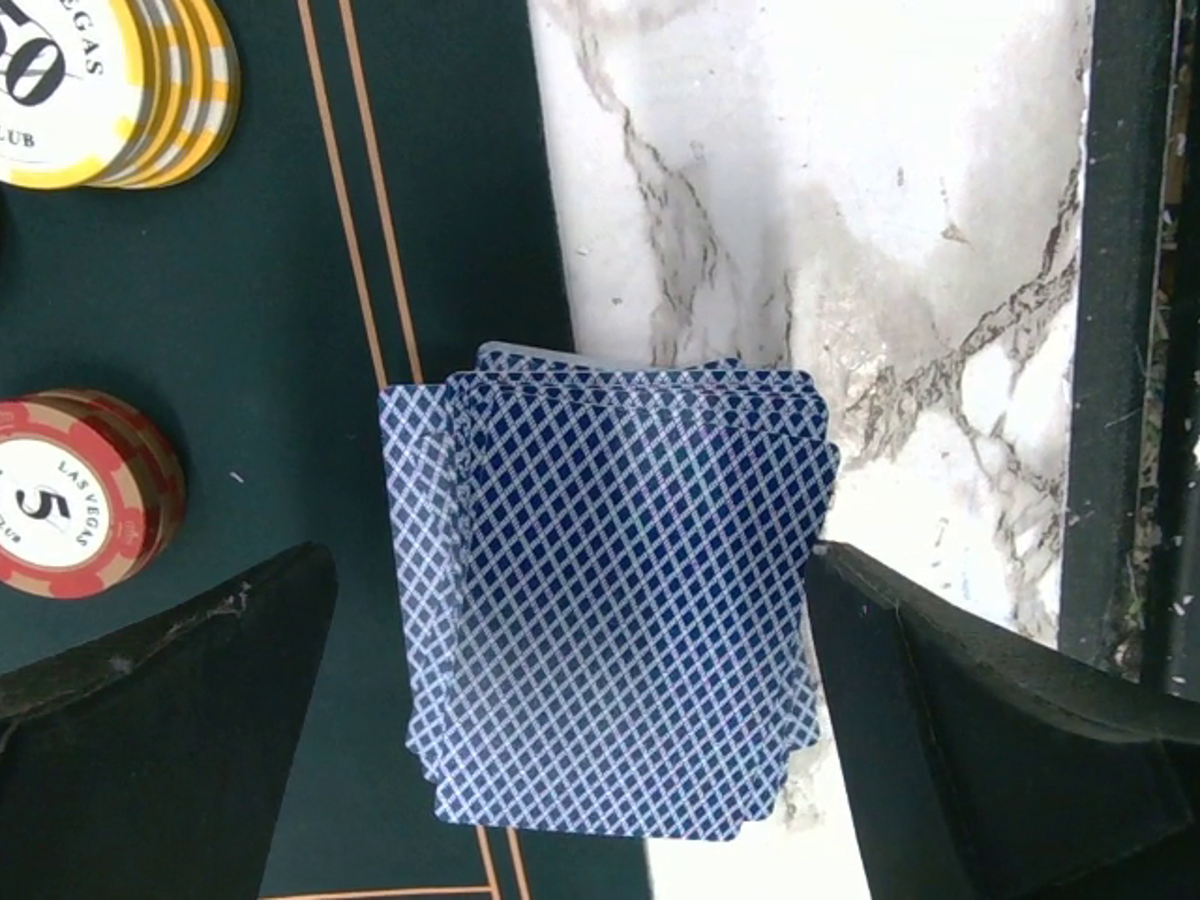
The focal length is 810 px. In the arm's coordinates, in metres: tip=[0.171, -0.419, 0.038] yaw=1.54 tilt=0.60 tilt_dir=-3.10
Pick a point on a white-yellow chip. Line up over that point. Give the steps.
White-yellow chip: pixel (23, 70)
Spot straight below the gripper: (574, 558)
Offset right in the picture ≈ -0.085 m
Offset up in the picture ≈ 0.083 m
Picture right, in the arm's axes = (cos(yaw), sin(yaw)) = (cos(1.54), sin(1.54)) = (0.031, 1.000)
Picture up, in the arm's axes = (-sin(yaw), cos(yaw)) = (-1.000, 0.031)
Move = offset right × picture right + offset up × picture up = -0.085 × (0.031, 1.000) + 0.083 × (-1.000, 0.031) = (-0.086, -0.082) m
Target = tip + move = (0.171, -0.419) + (-0.086, -0.082) = (0.085, -0.501) m
Length of the move = √((-0.086)² + (-0.082)²) = 0.119 m
Lined up already (within 0.02 m)? 0.119 ≥ 0.02, so no
